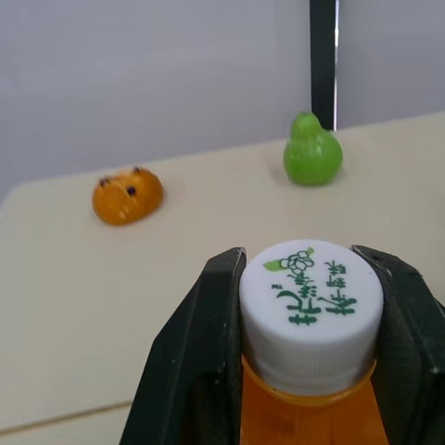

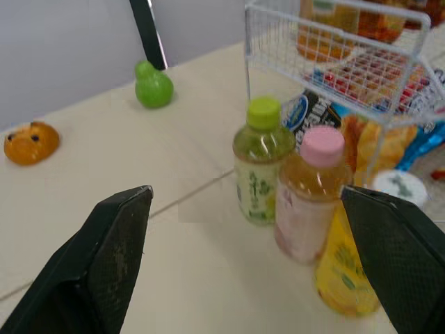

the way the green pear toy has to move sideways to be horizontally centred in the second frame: right.
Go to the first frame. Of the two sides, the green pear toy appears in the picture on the right.
